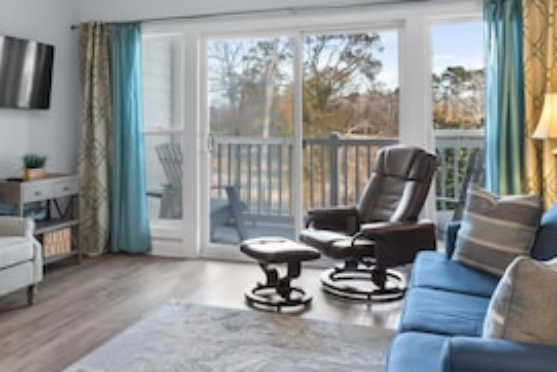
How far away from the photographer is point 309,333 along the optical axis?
358cm

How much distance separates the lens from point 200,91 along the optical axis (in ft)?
17.3

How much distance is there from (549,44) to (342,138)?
1588mm

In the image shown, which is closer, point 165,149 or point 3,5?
point 3,5

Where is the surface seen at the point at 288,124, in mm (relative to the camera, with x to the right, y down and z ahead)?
(60, -530, 5157)

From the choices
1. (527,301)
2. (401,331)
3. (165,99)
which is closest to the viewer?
(527,301)

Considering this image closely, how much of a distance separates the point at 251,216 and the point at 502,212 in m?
2.52

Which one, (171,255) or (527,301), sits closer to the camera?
(527,301)

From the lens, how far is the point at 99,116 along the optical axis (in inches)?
207

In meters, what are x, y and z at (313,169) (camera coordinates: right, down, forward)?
(0.26, -0.15, 5.18)

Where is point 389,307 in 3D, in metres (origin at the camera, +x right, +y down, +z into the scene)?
(0.67, 0.75, 4.17)

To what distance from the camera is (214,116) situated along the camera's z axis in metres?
5.33

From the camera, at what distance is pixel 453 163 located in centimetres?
494

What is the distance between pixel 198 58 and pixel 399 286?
245 centimetres

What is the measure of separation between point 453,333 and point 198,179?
3.28 m

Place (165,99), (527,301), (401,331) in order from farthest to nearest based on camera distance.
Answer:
(165,99)
(401,331)
(527,301)

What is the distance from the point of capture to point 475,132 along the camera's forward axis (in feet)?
15.8

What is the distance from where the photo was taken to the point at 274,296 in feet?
13.8

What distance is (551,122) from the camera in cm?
397

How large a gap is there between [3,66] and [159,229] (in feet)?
6.82

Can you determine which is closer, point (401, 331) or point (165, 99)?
point (401, 331)

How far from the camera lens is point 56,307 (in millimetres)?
3876

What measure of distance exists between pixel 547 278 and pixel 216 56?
12.9ft
